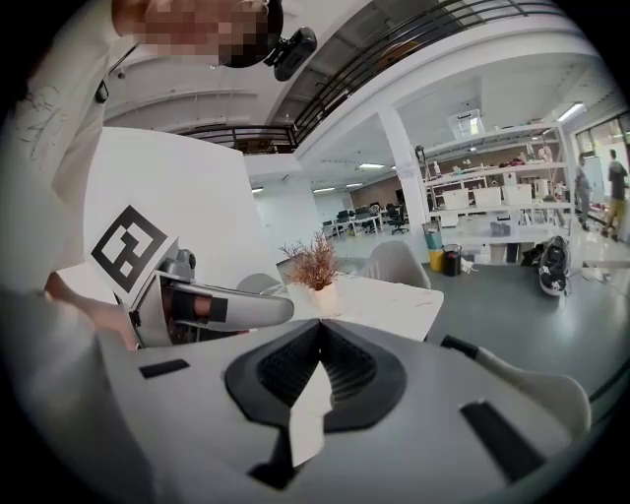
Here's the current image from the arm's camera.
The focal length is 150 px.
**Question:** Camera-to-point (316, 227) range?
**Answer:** Approx. 5.21m

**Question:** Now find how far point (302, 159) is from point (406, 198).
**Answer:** Approx. 2.60m

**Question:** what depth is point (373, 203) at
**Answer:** Approx. 5.82m

